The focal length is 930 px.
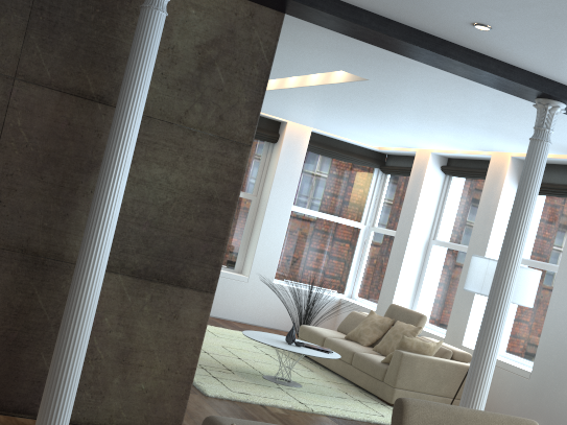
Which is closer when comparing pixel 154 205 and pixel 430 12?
pixel 430 12

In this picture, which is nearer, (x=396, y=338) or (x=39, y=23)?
(x=39, y=23)

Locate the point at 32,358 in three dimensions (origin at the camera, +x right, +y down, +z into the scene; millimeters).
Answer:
(-1546, 904, 5731)

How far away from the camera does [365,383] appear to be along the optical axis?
9.86 meters

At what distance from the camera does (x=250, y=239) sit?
13782mm

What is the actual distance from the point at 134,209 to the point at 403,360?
4.36m

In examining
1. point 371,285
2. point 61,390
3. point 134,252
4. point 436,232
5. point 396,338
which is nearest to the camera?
point 61,390

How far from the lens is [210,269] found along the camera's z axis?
6.11 m

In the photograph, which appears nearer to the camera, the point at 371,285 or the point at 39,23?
the point at 39,23

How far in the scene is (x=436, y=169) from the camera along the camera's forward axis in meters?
12.7

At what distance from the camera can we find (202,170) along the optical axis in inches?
238

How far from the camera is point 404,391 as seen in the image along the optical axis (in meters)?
9.38

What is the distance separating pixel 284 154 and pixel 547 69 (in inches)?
297

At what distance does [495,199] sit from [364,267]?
366cm

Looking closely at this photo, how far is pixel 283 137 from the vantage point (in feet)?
44.4

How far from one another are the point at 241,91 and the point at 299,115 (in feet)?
20.6

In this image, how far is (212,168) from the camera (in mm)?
6058

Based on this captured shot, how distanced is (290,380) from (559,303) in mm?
2925

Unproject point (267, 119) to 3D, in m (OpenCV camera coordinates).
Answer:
(-0.23, -1.36, 13.66)

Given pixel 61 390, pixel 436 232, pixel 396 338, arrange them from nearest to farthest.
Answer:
1. pixel 61 390
2. pixel 396 338
3. pixel 436 232

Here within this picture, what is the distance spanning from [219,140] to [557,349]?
5.03 m

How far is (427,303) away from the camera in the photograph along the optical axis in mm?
12460

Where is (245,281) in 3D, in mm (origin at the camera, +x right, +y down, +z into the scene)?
(-545, 1005, 13468)
